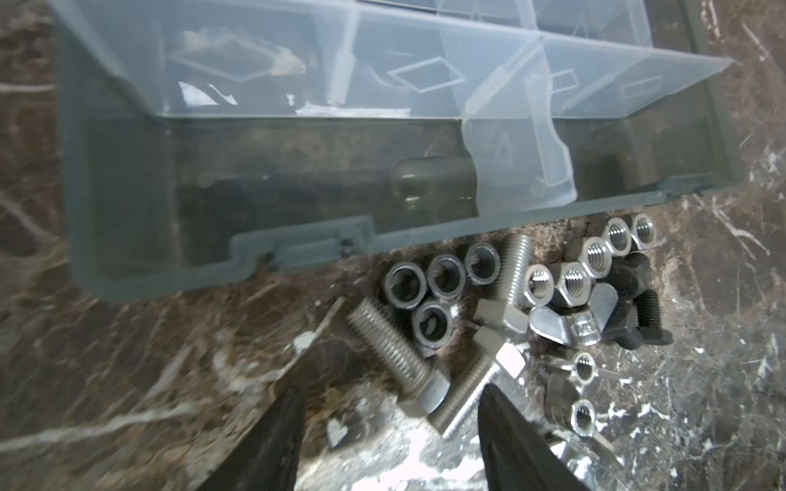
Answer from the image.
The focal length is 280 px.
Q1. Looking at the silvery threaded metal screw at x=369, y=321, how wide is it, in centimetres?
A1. 1.3

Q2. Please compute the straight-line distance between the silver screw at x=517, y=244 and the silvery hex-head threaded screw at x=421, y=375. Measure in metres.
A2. 0.081

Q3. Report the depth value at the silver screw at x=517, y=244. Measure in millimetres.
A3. 148

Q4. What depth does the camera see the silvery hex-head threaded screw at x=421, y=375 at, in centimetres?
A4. 12.0

